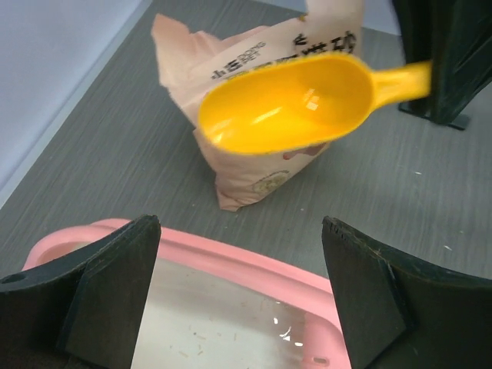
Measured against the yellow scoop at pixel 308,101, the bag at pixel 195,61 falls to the left in the image.
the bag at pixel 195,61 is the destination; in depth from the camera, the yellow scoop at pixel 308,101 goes farther
